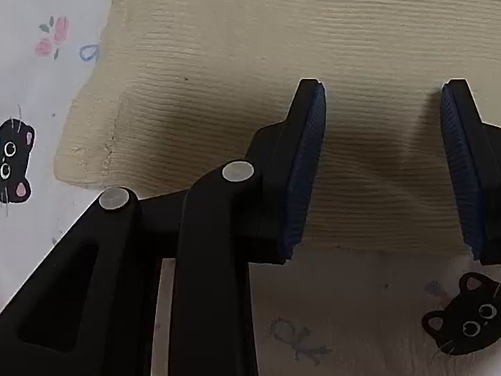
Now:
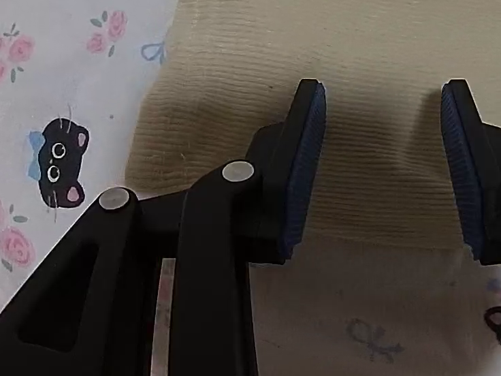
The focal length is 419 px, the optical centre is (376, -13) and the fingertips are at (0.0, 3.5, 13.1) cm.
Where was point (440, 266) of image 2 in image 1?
[375, 268]
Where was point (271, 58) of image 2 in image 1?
[194, 53]
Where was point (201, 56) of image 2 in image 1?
[128, 54]
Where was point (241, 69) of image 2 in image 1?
[164, 65]
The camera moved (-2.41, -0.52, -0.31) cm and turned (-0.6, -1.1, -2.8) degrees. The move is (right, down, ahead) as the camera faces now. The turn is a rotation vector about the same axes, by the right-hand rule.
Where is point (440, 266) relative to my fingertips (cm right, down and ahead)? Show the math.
In image 1: (375, 268)
Lens distortion: too large to triangulate
Depth ≈ 11.2 cm
Right of the camera ≈ 2.1 cm
Down from the camera ≈ 9.0 cm
Offset = (right, down, depth) - fingertips = (2.1, 9.0, 11.2) - (0.0, 3.5, 13.1) = (2.1, 5.5, -1.9) cm
Would the fingertips close on that exact spot? no
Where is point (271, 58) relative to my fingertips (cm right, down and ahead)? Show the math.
In image 1: (194, 53)
Lens distortion: too large to triangulate
Depth ≈ 12.7 cm
Right of the camera = (x - centre x) · depth / focal length = (271 - 376) · 12.7 / 419 = -3.2 cm
Down from the camera = (y - centre y) · depth / focal length = (58 - (-13)) · 12.7 / 419 = 2.2 cm
Offset = (right, down, depth) - fingertips = (-3.2, 2.2, 12.7) - (0.0, 3.5, 13.1) = (-3.2, -1.3, -0.4) cm
Would the fingertips close on that exact spot? maybe
